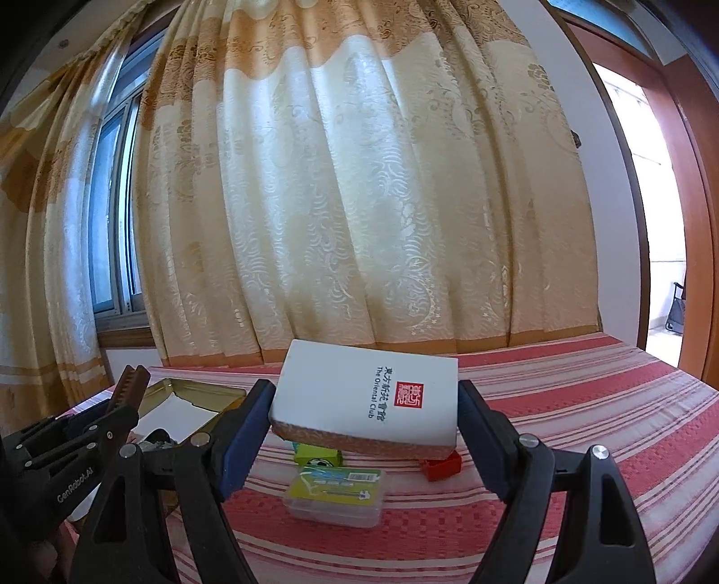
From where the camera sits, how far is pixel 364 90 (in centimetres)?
41.5

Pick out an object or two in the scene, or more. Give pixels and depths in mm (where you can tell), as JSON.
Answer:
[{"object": "green label", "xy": [337, 494], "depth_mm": 179}, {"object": "comb", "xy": [130, 388]}, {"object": "white box", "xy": [366, 395], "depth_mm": 104}]

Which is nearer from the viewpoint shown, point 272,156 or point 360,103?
point 360,103

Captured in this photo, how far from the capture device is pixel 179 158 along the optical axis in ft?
1.563

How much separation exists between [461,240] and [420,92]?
322 mm

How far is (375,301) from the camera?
52.5cm

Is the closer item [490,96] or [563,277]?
[490,96]

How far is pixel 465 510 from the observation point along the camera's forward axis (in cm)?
16.5

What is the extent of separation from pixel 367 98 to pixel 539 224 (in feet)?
1.338

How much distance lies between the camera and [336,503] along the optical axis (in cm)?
16.9

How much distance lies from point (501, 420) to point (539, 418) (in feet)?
0.856

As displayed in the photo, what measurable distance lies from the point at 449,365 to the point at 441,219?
42.5 cm

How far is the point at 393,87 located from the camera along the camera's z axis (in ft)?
1.410

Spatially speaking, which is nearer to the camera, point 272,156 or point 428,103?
point 428,103

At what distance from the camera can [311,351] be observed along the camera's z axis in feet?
0.387

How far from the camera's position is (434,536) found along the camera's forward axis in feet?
0.480

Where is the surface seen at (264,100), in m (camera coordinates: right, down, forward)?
(-0.221, -0.469, 0.461)

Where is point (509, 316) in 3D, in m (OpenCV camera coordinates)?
(0.290, 0.014, 0.494)
